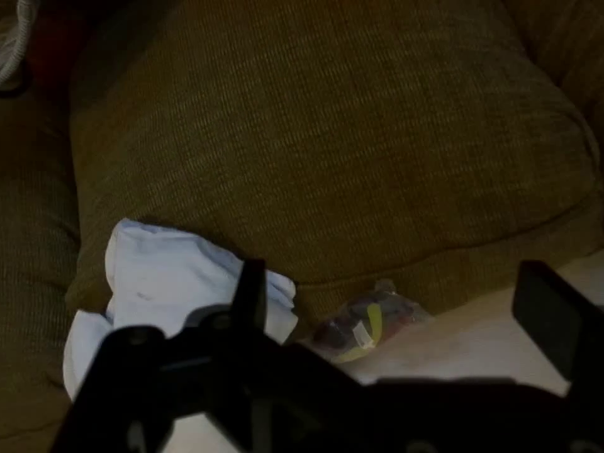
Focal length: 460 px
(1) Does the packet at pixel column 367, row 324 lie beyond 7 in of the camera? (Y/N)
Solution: Y.
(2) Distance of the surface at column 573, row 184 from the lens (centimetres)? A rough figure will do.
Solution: About 39 cm.
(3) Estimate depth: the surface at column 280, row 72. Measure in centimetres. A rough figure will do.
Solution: About 42 cm.
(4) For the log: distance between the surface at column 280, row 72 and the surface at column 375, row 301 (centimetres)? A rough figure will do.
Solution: About 22 cm.
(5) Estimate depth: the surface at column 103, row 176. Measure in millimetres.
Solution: About 487 mm.
